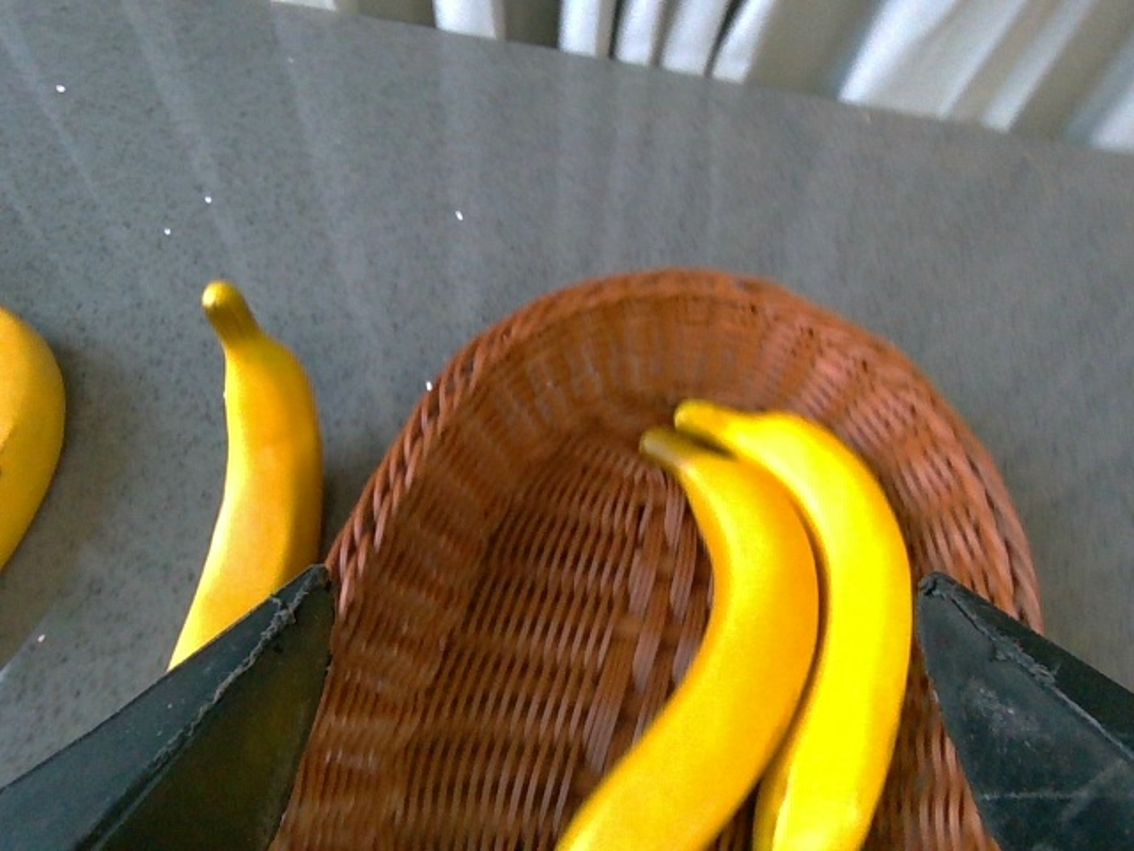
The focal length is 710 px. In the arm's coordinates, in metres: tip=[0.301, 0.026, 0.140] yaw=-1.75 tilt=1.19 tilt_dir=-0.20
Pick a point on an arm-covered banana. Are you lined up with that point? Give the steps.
Arm-covered banana: at (821, 788)
Where the gripper would land, going straight down: (554, 824)
Gap right in the image ≈ 0.083 m
Gap up in the image ≈ 0.005 m
Image right, in the arm's axes = (cos(yaw), sin(yaw)) = (cos(-1.75), sin(-1.75)) = (-0.178, -0.984)
Image up, in the arm's axes = (-sin(yaw), cos(yaw)) = (0.984, -0.178)
Move = gap right * image right + gap up * image up = 0.083 * (-0.178, -0.984) + 0.005 * (0.984, -0.178) = (-0.010, -0.083) m
Target = tip + move = (0.301, 0.026) + (-0.010, -0.083) = (0.291, -0.057) m
Distance to move = sqrt((-0.010)^2 + (-0.083)^2) = 0.084 m
Lined up (within 0.02 m)? 0.084 >= 0.02, so no
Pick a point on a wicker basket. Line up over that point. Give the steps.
Wicker basket: at (518, 562)
Where the gripper would land, going straight down: (554, 824)
Gap right in the image ≈ -0.018 m
Gap up in the image ≈ 0.098 m
Image right, in the arm's axes = (cos(yaw), sin(yaw)) = (cos(-1.75), sin(-1.75)) = (-0.178, -0.984)
Image up, in the arm's axes = (-sin(yaw), cos(yaw)) = (0.984, -0.178)
Move = gap right * image right + gap up * image up = -0.018 * (-0.178, -0.984) + 0.098 * (0.984, -0.178) = (0.100, 0.000) m
Target = tip + move = (0.301, 0.026) + (0.100, 0.000) = (0.401, 0.026) m
Distance to move = sqrt(0.100^2 + 0.000^2) = 0.100 m
Already lined up (within 0.02 m)? 0.100 >= 0.02, so no
